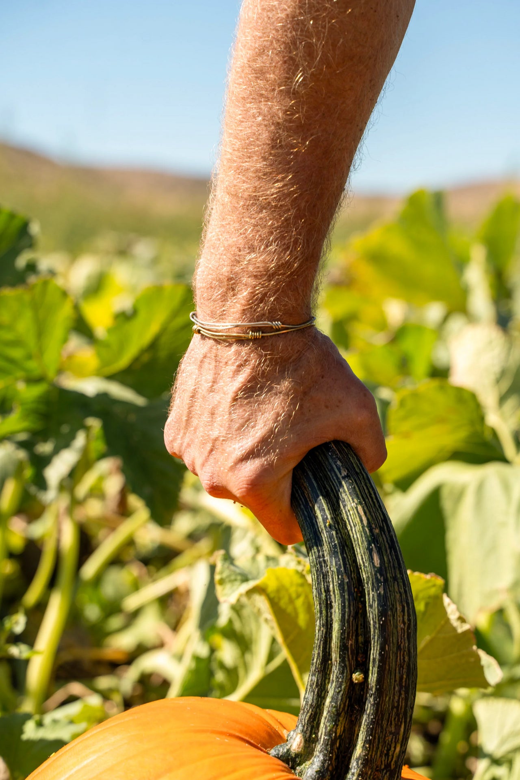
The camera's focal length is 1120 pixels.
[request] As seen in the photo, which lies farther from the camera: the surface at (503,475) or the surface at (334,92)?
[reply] Of the two, the surface at (503,475) and the surface at (334,92), the farther is the surface at (503,475).
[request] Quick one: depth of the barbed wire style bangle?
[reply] As far as I can tell, the barbed wire style bangle is 58.7 cm from the camera.
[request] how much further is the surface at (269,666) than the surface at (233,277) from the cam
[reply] With the surface at (233,277) set to zero depth, the surface at (269,666) sits at 17.7 cm.
